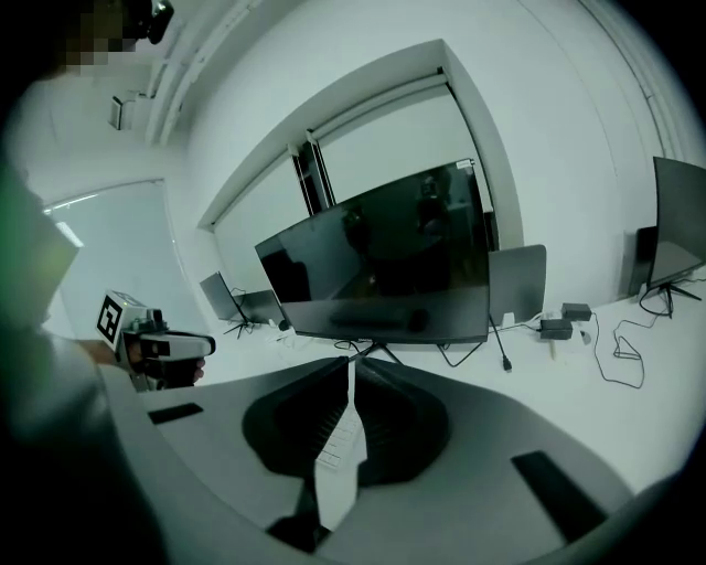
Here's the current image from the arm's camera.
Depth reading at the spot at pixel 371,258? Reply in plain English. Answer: The camera is 340 millimetres from the spot at pixel 371,258.
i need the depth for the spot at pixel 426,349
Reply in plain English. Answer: Its depth is about 474 millimetres.
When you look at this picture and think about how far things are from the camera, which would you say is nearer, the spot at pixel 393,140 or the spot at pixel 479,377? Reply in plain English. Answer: The spot at pixel 479,377 is nearer the lens.
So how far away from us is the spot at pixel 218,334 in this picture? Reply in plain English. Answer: The camera is 1118 millimetres from the spot at pixel 218,334.
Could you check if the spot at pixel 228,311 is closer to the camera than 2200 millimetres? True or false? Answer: True.
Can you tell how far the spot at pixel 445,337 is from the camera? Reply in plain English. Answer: Roughly 342 millimetres from the viewpoint.
